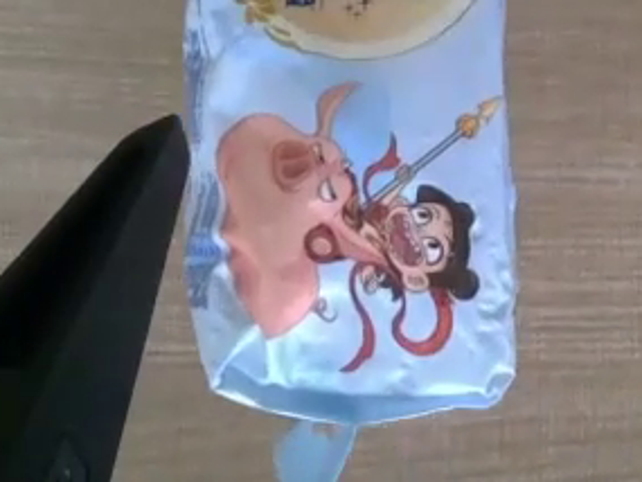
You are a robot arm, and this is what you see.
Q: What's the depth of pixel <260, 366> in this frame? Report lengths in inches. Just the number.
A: 6.4
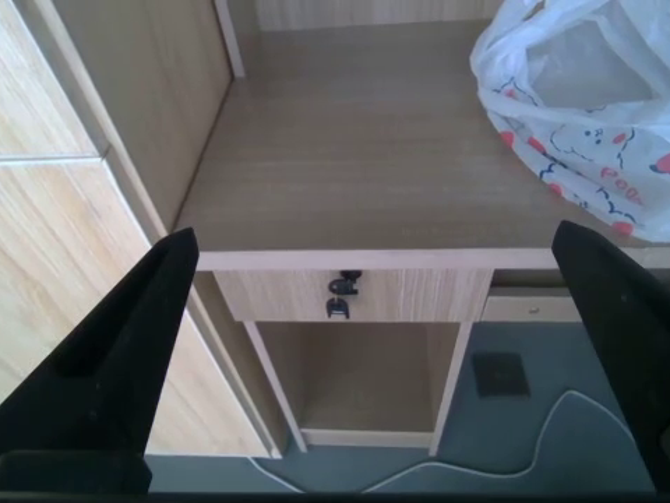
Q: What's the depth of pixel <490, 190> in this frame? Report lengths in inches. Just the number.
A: 18.5
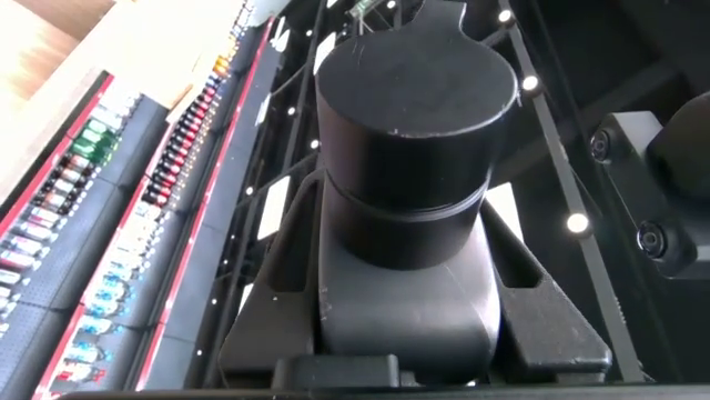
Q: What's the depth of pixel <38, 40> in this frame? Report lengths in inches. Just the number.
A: 27.0
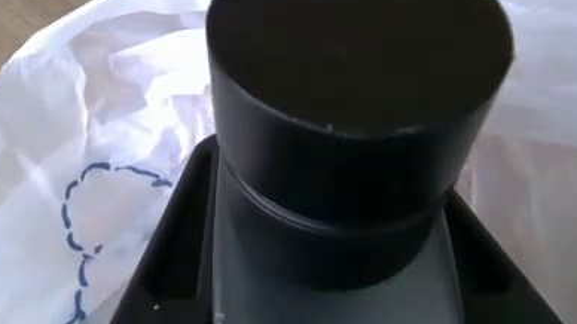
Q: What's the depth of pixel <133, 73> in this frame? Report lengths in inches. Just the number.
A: 5.6
